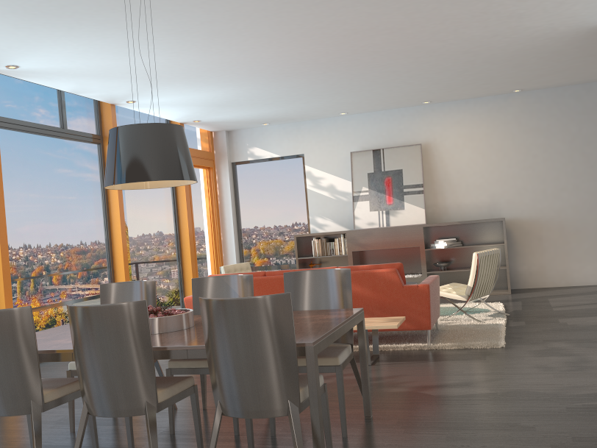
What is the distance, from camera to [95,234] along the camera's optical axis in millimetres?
8563

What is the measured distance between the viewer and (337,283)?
4.43 meters

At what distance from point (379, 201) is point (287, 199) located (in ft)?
5.79

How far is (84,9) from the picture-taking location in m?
5.23

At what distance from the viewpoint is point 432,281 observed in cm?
648

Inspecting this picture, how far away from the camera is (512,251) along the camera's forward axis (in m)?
10.5

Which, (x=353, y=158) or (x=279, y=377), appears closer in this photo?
(x=279, y=377)

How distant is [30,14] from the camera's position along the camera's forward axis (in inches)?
207

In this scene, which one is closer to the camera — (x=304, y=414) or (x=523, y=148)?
(x=304, y=414)

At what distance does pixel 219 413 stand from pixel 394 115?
859 centimetres

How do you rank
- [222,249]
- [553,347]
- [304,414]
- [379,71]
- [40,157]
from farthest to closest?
[222,249]
[379,71]
[40,157]
[553,347]
[304,414]

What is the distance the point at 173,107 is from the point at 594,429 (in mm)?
7309

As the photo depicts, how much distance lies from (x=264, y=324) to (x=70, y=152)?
604 cm

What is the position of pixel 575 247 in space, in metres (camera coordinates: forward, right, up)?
(10.23, 4.36, -0.37)

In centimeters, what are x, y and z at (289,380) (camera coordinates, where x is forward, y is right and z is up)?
(305, -4, -73)

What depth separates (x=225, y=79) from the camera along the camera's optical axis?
795cm

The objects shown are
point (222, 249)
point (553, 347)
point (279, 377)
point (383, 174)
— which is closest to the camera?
point (279, 377)

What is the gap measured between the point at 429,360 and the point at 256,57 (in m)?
3.67

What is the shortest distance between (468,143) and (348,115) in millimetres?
2087

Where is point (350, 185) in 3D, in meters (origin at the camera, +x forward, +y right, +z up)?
(11.30, 0.90, 0.66)

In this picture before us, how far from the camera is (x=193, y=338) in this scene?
3.53 meters

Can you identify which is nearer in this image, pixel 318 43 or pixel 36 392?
pixel 36 392

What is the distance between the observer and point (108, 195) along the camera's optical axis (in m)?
8.84
